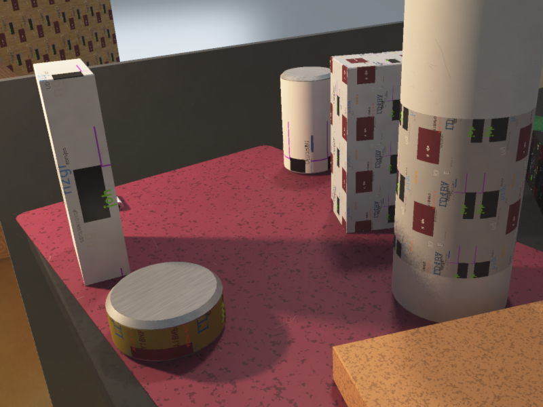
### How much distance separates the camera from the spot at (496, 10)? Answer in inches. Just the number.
12.4

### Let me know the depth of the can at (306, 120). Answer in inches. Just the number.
25.7

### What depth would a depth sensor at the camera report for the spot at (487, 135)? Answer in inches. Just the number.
13.6

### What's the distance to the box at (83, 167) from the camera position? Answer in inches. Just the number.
17.4

